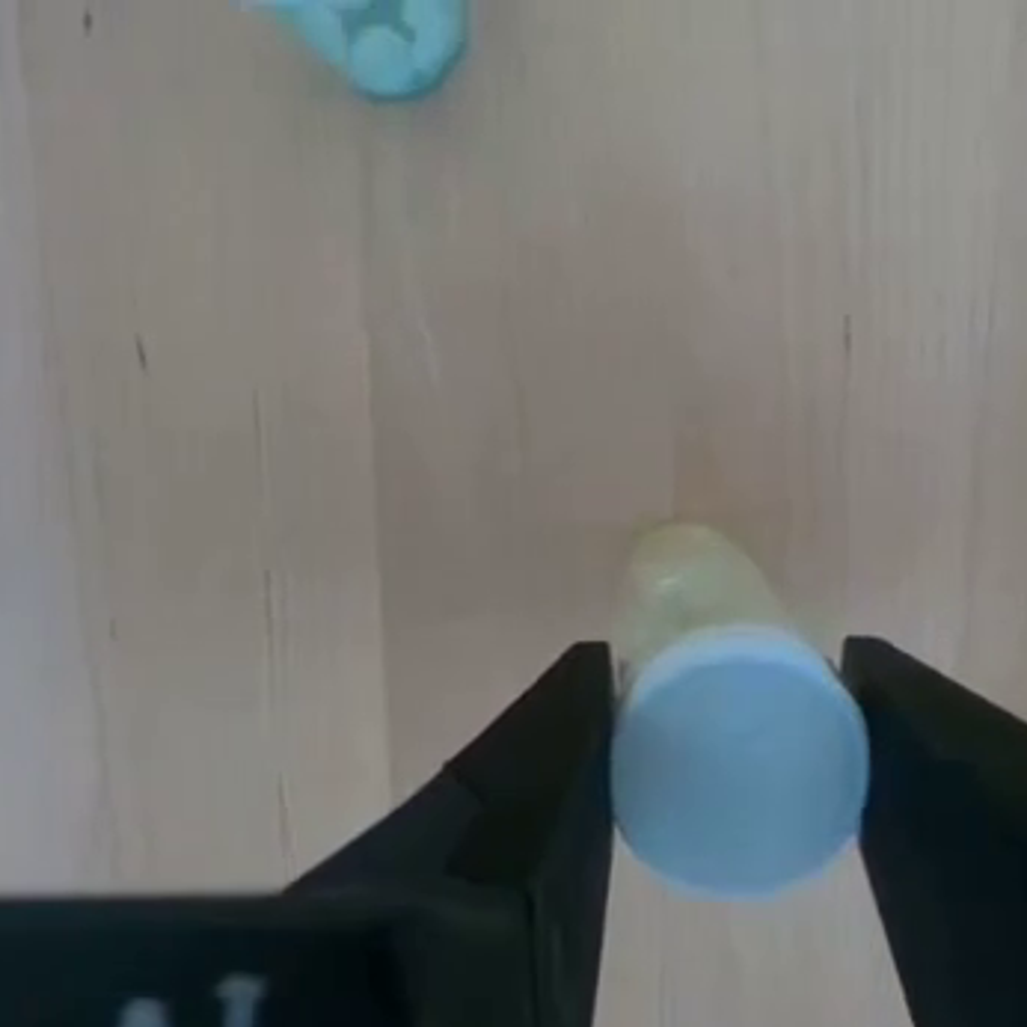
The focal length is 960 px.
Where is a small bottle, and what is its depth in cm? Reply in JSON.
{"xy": [740, 740], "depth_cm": 8.7}
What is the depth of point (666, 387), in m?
0.146
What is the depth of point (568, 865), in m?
0.070
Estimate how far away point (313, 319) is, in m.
0.143
